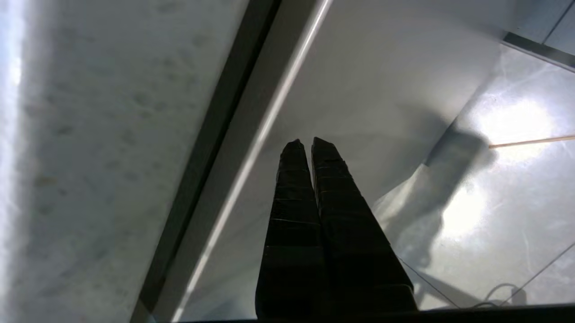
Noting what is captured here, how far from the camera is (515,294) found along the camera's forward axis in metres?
0.695

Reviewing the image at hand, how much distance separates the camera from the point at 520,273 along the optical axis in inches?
26.77

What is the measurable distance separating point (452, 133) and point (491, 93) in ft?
0.376

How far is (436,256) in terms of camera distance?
788 mm

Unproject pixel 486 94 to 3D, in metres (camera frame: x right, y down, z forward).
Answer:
(0.459, -0.164, 0.654)

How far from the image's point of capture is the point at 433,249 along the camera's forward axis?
2.587 ft

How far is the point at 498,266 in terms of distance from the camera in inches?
27.66

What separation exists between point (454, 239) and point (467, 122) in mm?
301

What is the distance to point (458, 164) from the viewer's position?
0.711 metres

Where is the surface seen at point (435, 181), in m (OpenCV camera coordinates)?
(0.390, 0.039, 0.749)

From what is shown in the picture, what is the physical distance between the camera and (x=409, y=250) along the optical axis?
2.708 ft

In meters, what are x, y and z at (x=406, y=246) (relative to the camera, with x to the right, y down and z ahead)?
(0.348, 0.229, 0.829)

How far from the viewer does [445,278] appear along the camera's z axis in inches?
30.92

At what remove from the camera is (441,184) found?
74.2 cm
